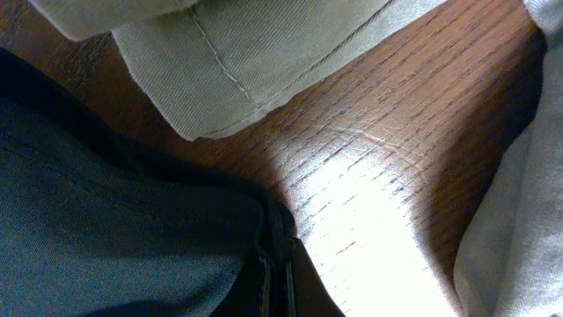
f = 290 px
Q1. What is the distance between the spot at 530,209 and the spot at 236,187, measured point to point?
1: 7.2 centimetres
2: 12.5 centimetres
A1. 1: 7.2 centimetres

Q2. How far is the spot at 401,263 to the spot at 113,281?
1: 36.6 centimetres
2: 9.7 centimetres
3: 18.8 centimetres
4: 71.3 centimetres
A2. 2: 9.7 centimetres

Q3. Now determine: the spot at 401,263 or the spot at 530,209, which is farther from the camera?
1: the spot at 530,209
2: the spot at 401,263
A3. 2: the spot at 401,263

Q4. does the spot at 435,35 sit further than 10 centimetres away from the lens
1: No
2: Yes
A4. 1: No

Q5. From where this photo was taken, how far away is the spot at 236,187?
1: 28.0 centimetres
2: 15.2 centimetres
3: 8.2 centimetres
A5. 3: 8.2 centimetres

